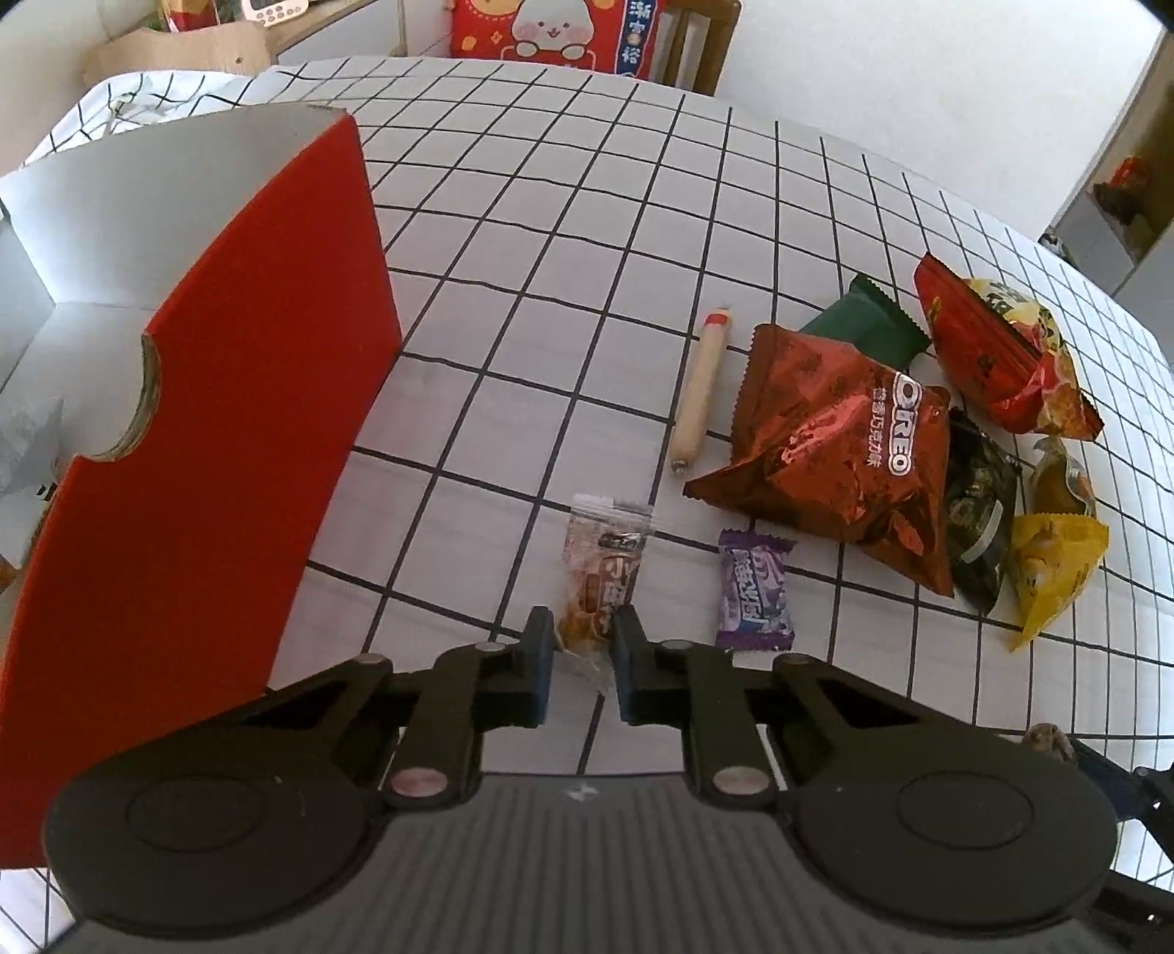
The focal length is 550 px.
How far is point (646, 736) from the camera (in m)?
0.156
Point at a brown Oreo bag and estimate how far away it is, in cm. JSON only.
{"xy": [836, 448], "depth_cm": 16.2}
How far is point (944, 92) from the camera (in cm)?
63.2
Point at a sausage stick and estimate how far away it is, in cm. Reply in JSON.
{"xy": [697, 396], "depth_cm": 20.3}
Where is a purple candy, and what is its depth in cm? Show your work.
Pixel: (756, 591)
Opposite edges: (754, 650), (758, 533)
Size in pixels = sqrt((758 - 754)**2 + (650 - 533)**2) = 117 px
Real size ~ 3.9 cm
Distance = focal length * real size / size in pixels = 550 * 3.9 / 117 = 18.3 cm
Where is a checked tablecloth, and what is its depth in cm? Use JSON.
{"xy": [513, 220], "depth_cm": 25.3}
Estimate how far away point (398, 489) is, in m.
0.185
